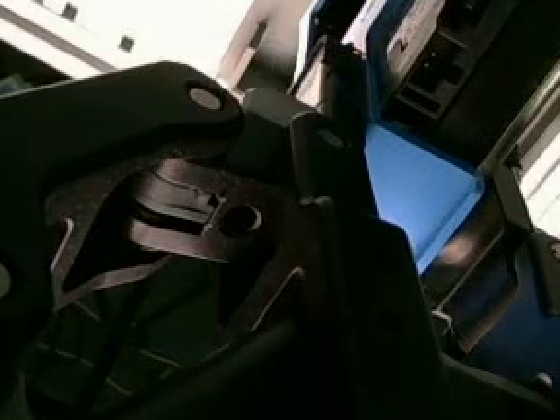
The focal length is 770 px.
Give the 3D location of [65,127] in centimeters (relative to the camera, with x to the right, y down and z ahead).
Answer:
(-2.5, -1.0, 9.1)

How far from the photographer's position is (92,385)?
1.728 meters

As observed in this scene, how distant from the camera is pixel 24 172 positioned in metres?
0.083

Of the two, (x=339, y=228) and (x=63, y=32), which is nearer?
(x=339, y=228)

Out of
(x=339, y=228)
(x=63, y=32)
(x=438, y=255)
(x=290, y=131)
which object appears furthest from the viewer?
(x=63, y=32)

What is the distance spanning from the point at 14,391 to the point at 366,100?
8.2cm

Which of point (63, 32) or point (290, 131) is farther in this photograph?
point (63, 32)

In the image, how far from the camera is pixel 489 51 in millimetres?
127

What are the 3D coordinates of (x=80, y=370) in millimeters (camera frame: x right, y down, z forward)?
(-437, 353, 1749)

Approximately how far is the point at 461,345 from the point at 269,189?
42mm

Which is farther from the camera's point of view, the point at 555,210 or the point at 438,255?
the point at 555,210

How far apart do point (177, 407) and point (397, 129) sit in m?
0.071

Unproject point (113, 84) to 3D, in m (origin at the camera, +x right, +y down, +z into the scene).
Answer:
(-0.022, -0.017, 0.102)

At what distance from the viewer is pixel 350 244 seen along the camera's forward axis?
0.091m

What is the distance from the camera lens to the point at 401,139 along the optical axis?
127 millimetres

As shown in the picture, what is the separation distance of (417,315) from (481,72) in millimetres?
58

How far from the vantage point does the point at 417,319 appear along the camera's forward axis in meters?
0.085

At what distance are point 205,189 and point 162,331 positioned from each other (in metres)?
1.578

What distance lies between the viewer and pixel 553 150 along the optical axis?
19.40 inches

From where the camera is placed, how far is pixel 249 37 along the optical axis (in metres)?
0.478

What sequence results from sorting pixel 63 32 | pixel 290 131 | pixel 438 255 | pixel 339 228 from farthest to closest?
1. pixel 63 32
2. pixel 438 255
3. pixel 290 131
4. pixel 339 228

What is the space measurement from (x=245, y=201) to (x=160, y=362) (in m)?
1.646

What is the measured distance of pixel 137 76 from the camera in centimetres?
10.6
